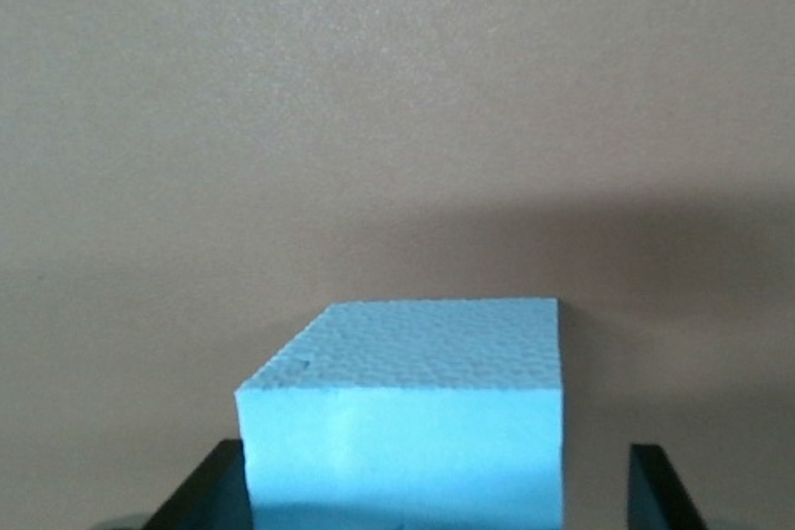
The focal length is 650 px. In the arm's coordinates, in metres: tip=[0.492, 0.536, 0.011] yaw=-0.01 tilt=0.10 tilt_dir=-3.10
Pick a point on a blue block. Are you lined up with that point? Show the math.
Blue block: at (403, 472)
Spot straight below the gripper: (447, 458)
Gap right in the picture: about 0.000 m
Gap up in the picture: about 0.022 m, after correcting for the viewing angle (in raw pixels, the point is below the landing spot)
Picture right, in the arm's axes = (cos(yaw), sin(yaw)) = (cos(-0.01), sin(-0.01)) = (1.000, -0.010)
Picture up, in the arm's axes = (-sin(yaw), cos(yaw)) = (0.010, 1.000)
Move = gap right * picture right + gap up * picture up = 0.000 * (1.000, -0.010) + 0.022 * (0.010, 1.000) = (0.000, 0.022) m
New position = tip + move = (0.492, 0.536) + (0.000, 0.022) = (0.492, 0.558) m
Length of the move = sqrt(0.000^2 + 0.022^2) = 0.022 m
Lined up (within 0.02 m)? 0.022 >= 0.02, so no
